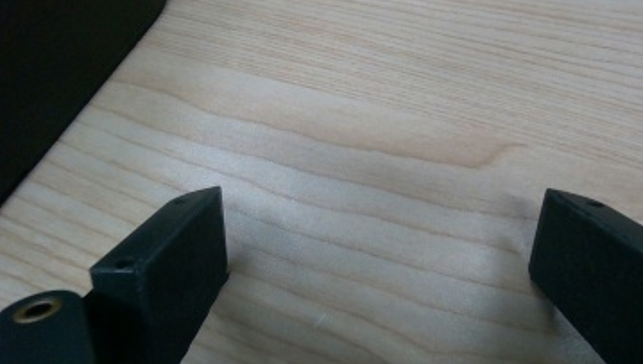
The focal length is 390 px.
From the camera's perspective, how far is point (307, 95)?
0.13m

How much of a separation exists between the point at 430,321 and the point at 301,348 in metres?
0.03

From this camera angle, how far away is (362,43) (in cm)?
14.0

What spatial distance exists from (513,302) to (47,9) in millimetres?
146

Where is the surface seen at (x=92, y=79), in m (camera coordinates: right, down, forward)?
(-0.074, -0.033, 0.130)

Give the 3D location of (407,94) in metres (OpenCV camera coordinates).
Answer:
(0.028, -0.029, 0.128)

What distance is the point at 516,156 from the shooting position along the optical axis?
11.4 centimetres

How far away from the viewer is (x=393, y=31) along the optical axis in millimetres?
142

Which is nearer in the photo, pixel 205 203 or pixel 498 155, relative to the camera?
pixel 205 203

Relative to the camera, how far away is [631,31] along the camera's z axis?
138 mm

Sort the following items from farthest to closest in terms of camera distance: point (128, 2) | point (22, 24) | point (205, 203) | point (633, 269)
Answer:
point (128, 2), point (22, 24), point (205, 203), point (633, 269)

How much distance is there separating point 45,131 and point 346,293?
101mm

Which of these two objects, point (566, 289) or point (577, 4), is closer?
point (566, 289)

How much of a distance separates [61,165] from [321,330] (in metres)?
0.09

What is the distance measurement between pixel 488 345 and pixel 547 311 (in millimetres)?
18

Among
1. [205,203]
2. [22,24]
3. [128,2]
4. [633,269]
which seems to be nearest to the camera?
[633,269]

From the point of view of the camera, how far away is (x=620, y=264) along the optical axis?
2.45 inches

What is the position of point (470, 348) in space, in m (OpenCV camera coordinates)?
(0.035, 0.040, 0.089)

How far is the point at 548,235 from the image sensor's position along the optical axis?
0.266 ft

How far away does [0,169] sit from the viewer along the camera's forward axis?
0.11 m

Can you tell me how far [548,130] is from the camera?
11.8cm

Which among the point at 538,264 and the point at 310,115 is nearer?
the point at 538,264

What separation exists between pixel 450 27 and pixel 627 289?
0.361ft
